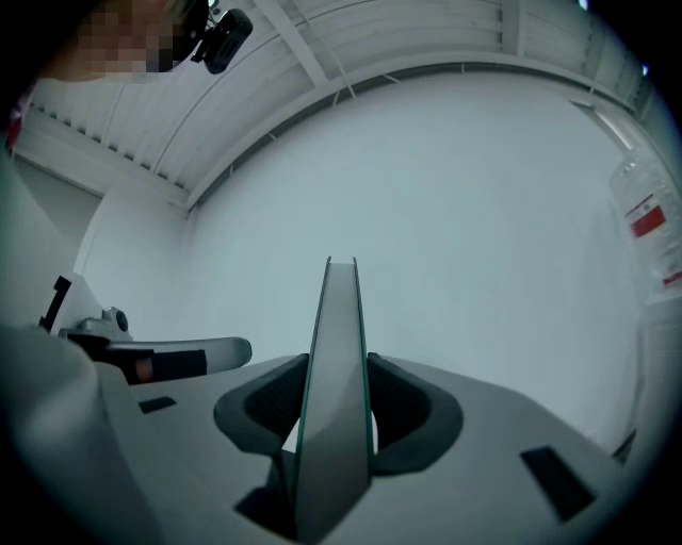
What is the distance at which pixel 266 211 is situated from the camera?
2.540 feet

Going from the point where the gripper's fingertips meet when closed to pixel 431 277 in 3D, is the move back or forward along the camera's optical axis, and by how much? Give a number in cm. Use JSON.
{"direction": "forward", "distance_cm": 30.8}

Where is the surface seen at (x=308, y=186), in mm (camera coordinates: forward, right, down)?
(701, -156, -412)

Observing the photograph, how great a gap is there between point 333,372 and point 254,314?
0.660 meters

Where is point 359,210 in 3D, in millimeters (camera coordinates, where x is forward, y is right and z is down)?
(559, 66, -230)

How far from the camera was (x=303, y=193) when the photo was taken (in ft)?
2.303

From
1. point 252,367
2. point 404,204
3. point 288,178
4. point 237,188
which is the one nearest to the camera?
point 252,367

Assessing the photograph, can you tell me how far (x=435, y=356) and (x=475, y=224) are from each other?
40.1cm

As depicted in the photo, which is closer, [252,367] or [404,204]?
[252,367]

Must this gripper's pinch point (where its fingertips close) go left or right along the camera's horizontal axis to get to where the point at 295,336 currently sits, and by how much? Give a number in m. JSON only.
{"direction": "left", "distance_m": 0.153}

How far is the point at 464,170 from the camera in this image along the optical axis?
43.6cm

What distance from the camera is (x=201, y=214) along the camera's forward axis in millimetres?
1243

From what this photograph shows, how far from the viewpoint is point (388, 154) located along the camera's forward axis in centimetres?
57.8

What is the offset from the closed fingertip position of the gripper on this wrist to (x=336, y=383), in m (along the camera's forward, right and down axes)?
(-0.017, 0.004, 0.016)

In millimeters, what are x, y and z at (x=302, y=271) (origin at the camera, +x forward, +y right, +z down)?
(587, -146, -6)

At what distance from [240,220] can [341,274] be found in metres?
0.995

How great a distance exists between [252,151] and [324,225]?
1.261 meters

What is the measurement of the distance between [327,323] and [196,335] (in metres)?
1.199

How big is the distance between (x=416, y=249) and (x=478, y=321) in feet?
0.876

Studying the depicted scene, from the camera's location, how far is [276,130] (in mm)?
1006

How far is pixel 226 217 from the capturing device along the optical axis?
0.962 metres

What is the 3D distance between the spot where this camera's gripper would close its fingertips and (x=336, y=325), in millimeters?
18

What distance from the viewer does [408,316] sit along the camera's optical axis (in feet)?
1.356

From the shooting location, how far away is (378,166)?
1.900ft

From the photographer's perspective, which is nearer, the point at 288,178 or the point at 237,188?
the point at 288,178

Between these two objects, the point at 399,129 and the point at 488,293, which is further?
the point at 399,129

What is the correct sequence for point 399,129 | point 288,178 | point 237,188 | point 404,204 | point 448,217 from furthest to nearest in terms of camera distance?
point 237,188, point 288,178, point 399,129, point 404,204, point 448,217
